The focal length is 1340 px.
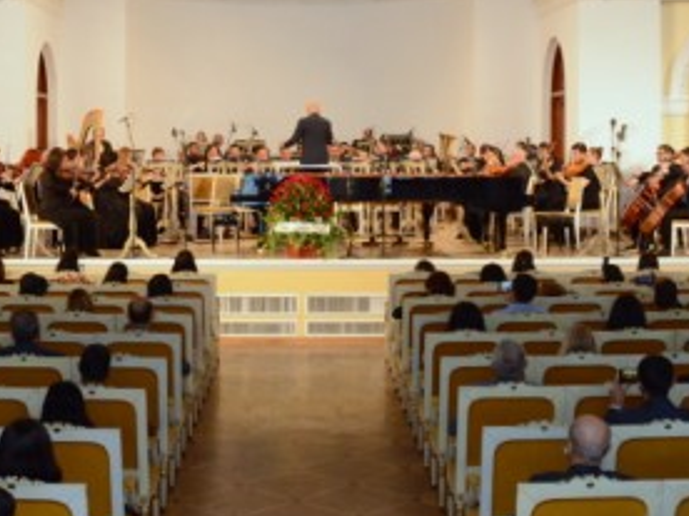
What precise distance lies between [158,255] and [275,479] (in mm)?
9074

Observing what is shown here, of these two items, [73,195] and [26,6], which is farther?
[26,6]

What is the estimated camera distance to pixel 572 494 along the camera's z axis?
4.19 m

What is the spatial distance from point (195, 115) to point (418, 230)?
491 centimetres

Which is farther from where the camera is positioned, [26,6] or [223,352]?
[26,6]

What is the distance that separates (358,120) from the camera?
2357 cm

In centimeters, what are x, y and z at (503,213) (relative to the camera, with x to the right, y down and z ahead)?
(187, -54, 1586)

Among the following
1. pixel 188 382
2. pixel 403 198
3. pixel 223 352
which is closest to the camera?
pixel 188 382

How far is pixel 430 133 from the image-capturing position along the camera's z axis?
75.8 ft

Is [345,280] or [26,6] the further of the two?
[26,6]

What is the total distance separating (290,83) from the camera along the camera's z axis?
23493 millimetres

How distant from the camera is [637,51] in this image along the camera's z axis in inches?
750

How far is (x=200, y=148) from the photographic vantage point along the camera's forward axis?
19977mm

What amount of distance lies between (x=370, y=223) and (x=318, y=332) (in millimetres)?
5169

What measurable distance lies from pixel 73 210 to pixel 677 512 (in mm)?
12289

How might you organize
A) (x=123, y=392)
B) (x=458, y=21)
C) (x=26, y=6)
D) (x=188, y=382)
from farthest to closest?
(x=458, y=21) > (x=26, y=6) > (x=188, y=382) > (x=123, y=392)

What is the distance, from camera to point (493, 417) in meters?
5.77

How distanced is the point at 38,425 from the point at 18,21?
49.3 feet

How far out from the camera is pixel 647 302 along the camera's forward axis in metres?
9.52

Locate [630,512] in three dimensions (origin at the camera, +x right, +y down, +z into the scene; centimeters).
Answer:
(88, 78, 419)

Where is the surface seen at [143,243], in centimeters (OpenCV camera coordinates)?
(-251, -19, 1666)

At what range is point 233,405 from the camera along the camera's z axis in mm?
9706

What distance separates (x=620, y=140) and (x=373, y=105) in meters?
5.81
